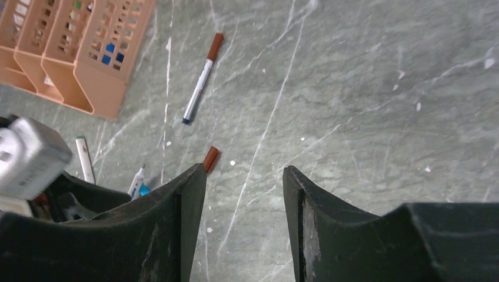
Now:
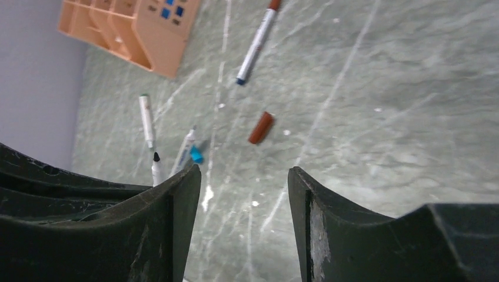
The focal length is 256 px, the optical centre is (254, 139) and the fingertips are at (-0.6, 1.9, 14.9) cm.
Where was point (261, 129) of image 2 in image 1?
[209, 162]
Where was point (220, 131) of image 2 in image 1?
[169, 167]
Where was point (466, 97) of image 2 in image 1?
[358, 126]
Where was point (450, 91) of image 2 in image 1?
[348, 123]
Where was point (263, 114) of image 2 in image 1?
[210, 149]
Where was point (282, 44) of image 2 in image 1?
[221, 88]
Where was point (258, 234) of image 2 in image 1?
[215, 258]
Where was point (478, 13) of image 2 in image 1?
[356, 70]
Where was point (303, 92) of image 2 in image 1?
[243, 128]
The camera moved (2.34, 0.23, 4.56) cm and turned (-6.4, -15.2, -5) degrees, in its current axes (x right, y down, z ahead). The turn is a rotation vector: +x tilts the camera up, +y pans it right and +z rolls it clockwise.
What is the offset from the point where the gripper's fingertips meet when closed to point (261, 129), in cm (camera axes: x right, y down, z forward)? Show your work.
In image 1: (209, 162)
Lens distortion: small
Without the rotation = (209, 162) rotated by (6.4, 15.2, 5) degrees = (277, 132)
Parallax in x = 277 - 261 = 16 px
Pixels from centre = 277 - 254 = 23 px
Depth = (focal length * move right - pixels from centre * move ahead) / parallax = (256 * 2.34 - 23 * 4.56) / 16 = (599.04 - 104.88) / 16 = 494.16 / 16 = 30.9 cm
Right of the camera = (x - centre x) * depth / focal length = (261 - 254) * 30.9 / 256 = 0.8 cm
Down from the camera = (y - centre y) * depth / focal length = (129 - 139) * 30.9 / 256 = -1.2 cm
From the fingertips = (right, down, depth) - fingertips = (0.8, -1.2, 30.9) - (-0.6, 1.9, 14.9) = (1.4, -3.1, 16.0) cm
Would closing now pinch that exact spot? no
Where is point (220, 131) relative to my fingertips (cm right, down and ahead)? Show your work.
In image 1: (169, 167)
Lens distortion: small
Without the rotation = (169, 167) rotated by (6.4, 15.2, 5) degrees = (239, 133)
Parallax in x = 239 - 220 = 19 px
Pixels from centre = 239 - 254 = -15 px
Depth = (focal length * move right - pixels from centre * move ahead) / parallax = (256 * 2.34 - (-15) * 4.56) / 19 = (599.04 - (-68.4)) / 19 = 667.44 / 19 = 35.1 cm
Right of the camera: about -4.5 cm
Down from the camera: about -1.1 cm
From the fingertips = (right, down, depth) - fingertips = (-4.5, -1.1, 35.1) - (-0.6, 1.9, 14.9) = (-3.9, -3.0, 20.2) cm
Would closing now pinch that exact spot? no
